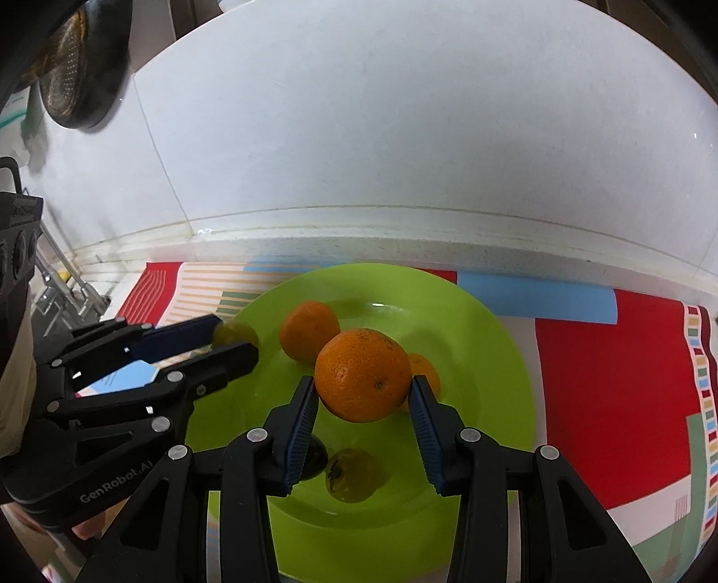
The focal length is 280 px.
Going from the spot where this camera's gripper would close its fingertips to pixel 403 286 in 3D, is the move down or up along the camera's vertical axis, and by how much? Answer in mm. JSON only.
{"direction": "up", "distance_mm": 52}

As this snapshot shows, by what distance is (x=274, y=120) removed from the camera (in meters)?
0.159

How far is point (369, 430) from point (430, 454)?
0.080 m

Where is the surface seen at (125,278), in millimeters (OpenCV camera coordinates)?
(-374, -47, 314)

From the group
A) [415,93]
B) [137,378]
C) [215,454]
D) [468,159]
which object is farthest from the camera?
[137,378]

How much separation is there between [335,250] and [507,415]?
17.7 centimetres

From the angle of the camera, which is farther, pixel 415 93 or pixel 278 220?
pixel 278 220

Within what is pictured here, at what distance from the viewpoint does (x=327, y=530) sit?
0.356ft

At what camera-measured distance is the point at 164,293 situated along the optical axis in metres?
0.260

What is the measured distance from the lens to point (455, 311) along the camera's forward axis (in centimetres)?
18.2

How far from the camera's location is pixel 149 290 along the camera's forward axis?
26.4 cm

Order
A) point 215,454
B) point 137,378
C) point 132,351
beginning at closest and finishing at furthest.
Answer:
point 215,454, point 132,351, point 137,378

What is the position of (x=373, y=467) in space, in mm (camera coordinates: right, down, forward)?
(5, 77, 118)

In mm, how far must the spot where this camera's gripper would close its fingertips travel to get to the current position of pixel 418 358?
36

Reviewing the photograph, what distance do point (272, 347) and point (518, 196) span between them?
21.1cm

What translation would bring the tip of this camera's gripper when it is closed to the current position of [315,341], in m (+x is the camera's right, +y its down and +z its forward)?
(-0.029, -0.017, 0.033)

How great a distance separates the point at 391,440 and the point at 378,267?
0.126m

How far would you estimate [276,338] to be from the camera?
0.193 m

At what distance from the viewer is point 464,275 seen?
8.07 inches

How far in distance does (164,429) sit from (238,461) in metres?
0.028

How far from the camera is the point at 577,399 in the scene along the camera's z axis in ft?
0.459

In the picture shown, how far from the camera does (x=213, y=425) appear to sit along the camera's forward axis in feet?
0.487

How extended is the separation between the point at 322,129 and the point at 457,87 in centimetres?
9.5

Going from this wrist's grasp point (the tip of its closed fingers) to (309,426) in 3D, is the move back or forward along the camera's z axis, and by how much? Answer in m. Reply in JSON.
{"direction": "back", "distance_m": 0.033}

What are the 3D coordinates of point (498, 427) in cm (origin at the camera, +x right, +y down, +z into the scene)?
(7.5, 6.6, 13.0)

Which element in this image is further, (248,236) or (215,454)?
(248,236)
